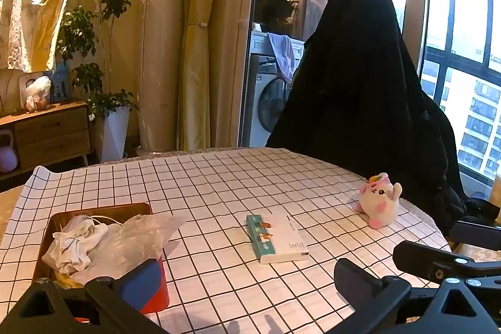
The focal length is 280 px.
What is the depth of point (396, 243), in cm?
50.3
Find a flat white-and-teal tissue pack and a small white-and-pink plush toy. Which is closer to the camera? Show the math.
Flat white-and-teal tissue pack: pixel (276, 239), depth ≈ 45.8 cm
Small white-and-pink plush toy: pixel (380, 200), depth ≈ 52.6 cm
Depths: 45.8 < 52.6
Answer: flat white-and-teal tissue pack
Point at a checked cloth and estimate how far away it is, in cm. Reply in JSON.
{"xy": [214, 185], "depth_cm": 65.2}
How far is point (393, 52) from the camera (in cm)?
76.8
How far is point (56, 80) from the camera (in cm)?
143.3
